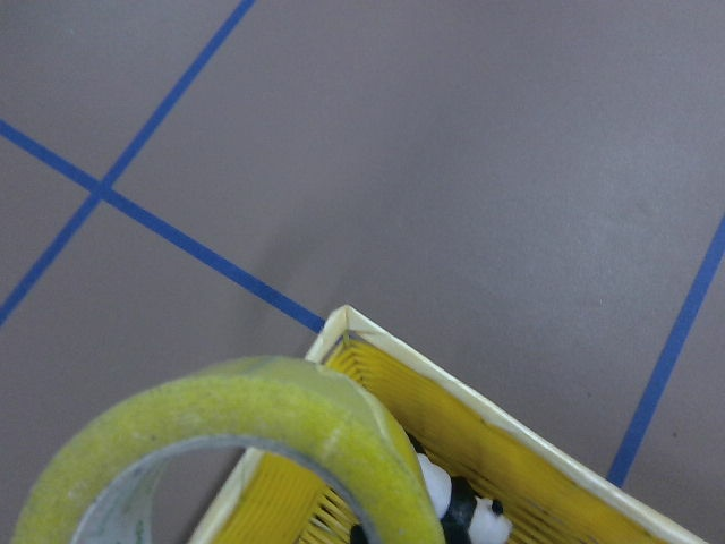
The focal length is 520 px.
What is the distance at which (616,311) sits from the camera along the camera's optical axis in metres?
0.343

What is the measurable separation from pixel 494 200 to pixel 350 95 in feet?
0.448

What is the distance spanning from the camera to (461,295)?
0.351m

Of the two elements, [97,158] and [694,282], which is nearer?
[694,282]

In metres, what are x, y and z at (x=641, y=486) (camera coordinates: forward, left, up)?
(0.311, -0.166, -0.129)

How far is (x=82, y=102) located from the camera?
41.1 cm

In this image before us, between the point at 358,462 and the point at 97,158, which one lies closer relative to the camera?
the point at 358,462

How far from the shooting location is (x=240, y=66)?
415 millimetres

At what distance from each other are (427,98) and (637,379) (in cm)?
24.5

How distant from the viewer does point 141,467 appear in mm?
107

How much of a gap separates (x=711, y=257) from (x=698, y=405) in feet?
0.327

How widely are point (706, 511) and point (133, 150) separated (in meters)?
0.452

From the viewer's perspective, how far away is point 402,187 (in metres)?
0.377

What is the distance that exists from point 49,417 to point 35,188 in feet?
0.557

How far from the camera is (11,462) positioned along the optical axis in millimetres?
331

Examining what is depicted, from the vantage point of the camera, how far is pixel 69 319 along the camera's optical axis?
358 mm

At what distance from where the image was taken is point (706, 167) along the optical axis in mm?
371

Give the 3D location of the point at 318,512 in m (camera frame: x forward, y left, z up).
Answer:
(0.311, 0.026, -0.144)

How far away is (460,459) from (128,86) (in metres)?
0.368

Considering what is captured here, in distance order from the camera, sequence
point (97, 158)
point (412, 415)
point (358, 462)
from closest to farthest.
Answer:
point (358, 462)
point (412, 415)
point (97, 158)

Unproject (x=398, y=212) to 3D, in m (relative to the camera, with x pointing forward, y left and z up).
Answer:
(0.371, -0.025, 0.041)

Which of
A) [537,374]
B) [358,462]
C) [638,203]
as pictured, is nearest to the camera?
[358,462]

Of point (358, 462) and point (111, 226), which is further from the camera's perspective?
point (111, 226)
